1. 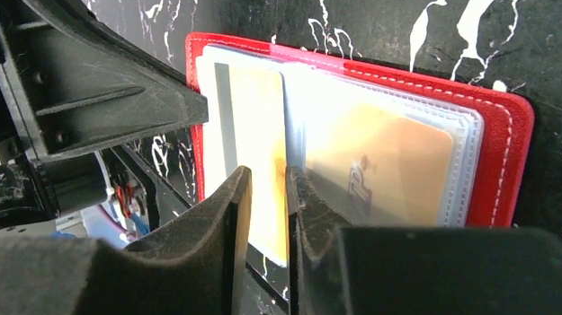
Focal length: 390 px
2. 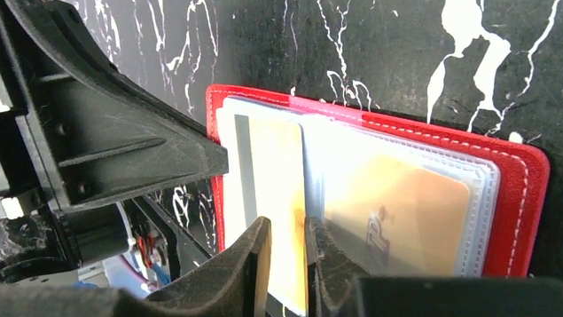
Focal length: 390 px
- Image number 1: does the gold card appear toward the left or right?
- Right.
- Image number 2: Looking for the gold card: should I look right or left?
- Right.
